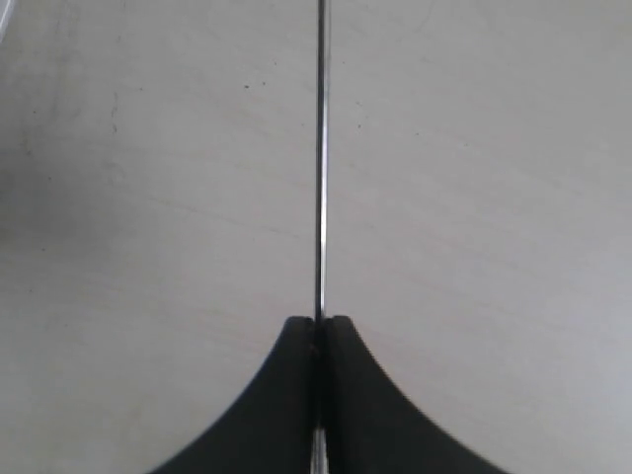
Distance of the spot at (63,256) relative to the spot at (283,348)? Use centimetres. 11.2cm
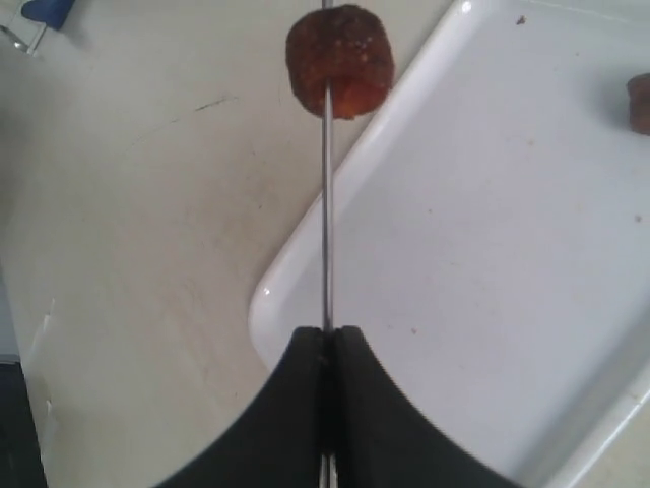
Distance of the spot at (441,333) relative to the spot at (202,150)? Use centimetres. 29.1cm
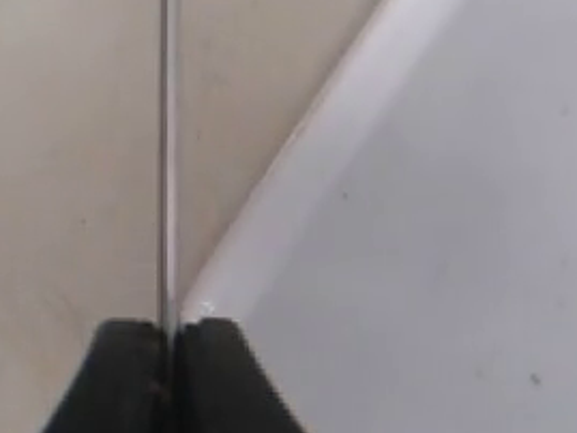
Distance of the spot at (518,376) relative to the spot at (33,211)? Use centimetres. 24.6cm
